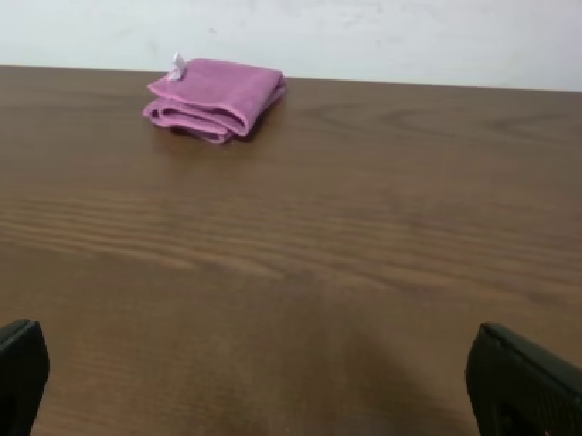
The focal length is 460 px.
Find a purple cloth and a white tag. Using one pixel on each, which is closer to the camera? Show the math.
Purple cloth: at (211, 104), depth ~ 45.2 cm
White tag: at (176, 74), depth ~ 50.1 cm
Compare the depths: 45.2 < 50.1
Closer: purple cloth
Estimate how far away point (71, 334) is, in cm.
28.6
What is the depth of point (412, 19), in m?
0.572
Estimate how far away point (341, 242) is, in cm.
35.0
